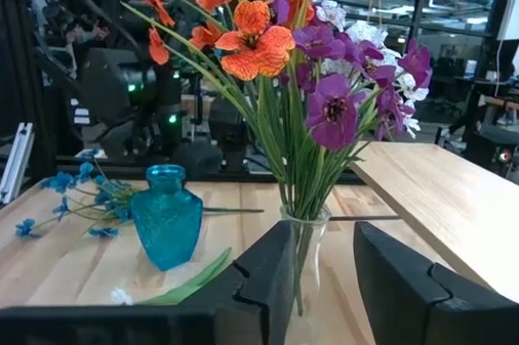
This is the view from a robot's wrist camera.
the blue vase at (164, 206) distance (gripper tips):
33.1 centimetres.
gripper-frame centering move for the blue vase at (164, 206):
17.1 centimetres left / 10.9 centimetres down.
